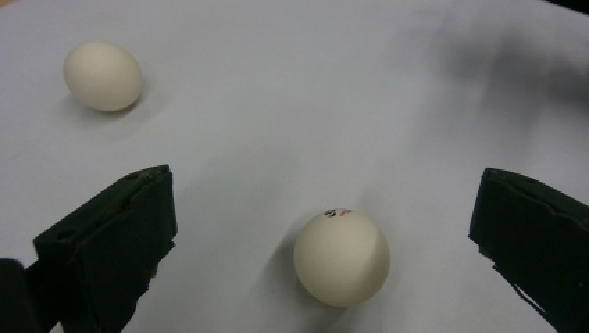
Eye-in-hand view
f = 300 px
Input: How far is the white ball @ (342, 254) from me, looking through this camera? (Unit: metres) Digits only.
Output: 0.113
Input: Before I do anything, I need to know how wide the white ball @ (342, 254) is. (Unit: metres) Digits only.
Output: 0.038
